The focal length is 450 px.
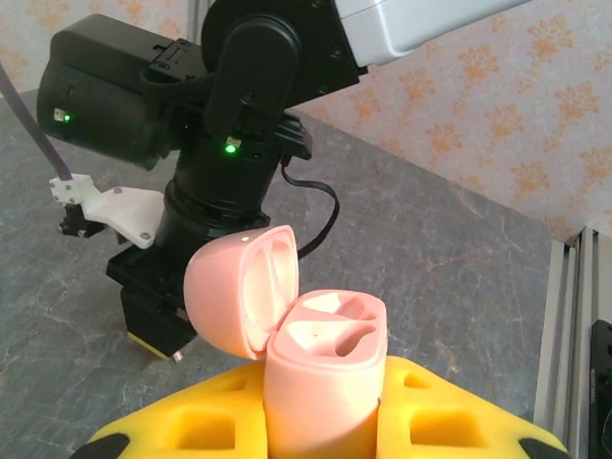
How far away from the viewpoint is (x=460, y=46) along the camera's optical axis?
625mm

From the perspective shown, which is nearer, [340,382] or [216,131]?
[340,382]

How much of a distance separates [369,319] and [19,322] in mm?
354

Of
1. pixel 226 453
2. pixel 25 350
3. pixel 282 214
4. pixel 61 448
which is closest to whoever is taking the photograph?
pixel 226 453

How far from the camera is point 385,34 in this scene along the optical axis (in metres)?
0.191

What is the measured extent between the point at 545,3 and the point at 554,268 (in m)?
0.339

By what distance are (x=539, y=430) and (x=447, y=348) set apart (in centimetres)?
38.0

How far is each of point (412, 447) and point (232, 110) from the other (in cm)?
17.4

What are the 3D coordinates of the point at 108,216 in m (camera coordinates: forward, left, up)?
(0.294, 0.129, 0.009)

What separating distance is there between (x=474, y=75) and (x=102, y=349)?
585mm

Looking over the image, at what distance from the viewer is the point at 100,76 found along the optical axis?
0.221 meters

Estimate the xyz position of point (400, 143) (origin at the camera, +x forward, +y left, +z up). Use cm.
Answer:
(74.2, -15.8, 14.4)

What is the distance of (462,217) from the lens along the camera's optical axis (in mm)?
600

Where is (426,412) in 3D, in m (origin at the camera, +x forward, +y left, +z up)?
(0.070, -0.019, -0.029)

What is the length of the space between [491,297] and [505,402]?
5.15 inches

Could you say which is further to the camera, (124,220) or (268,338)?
(124,220)

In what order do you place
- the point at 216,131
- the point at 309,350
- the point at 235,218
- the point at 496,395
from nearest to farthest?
the point at 309,350, the point at 216,131, the point at 235,218, the point at 496,395

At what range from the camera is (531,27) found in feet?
1.875

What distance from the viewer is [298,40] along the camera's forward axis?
19.1 centimetres

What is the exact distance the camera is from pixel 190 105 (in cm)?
22.3

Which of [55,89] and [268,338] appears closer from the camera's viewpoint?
[268,338]

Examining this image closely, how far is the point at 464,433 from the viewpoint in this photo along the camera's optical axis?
0.225ft

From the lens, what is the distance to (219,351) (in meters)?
0.365
